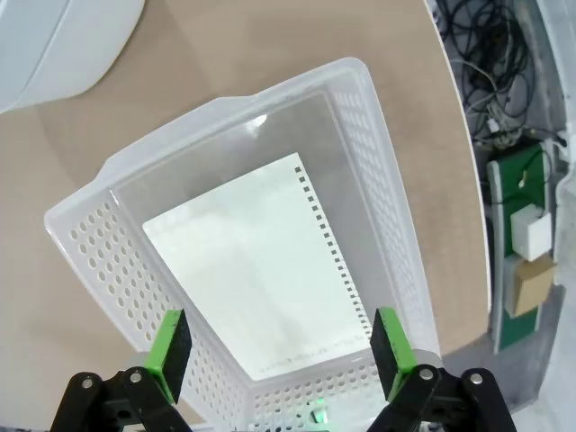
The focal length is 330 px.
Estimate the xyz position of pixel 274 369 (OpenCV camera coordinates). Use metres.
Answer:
(-0.016, 0.154, 0.325)

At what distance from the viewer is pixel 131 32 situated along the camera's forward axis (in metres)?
0.189

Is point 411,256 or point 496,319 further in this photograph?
point 496,319

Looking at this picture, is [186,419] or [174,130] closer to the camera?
[174,130]

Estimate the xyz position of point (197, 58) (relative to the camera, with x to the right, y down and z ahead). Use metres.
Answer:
(-0.064, -0.116, 0.203)

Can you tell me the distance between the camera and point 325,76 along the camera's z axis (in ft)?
0.472

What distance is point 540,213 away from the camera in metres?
0.920

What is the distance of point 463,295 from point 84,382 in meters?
0.323

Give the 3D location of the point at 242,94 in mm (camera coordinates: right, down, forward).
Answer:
(-32, -91, 215)

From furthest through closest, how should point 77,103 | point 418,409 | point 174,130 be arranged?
1. point 77,103
2. point 174,130
3. point 418,409

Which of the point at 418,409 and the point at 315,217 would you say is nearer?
the point at 418,409

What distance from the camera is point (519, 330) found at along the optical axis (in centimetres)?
126.2

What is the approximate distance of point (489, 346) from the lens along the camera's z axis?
1446 millimetres

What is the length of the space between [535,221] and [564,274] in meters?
0.542

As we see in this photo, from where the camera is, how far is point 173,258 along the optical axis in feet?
0.866

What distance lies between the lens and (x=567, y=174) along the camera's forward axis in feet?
3.249

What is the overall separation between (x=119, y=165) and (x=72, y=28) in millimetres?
82

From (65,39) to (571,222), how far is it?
5.213ft

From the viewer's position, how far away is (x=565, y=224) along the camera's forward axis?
1045 mm

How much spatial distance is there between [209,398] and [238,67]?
0.916ft

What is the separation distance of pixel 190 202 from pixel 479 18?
3.916 feet

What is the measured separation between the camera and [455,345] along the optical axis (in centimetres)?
32.5

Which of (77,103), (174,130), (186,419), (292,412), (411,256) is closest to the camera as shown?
(174,130)
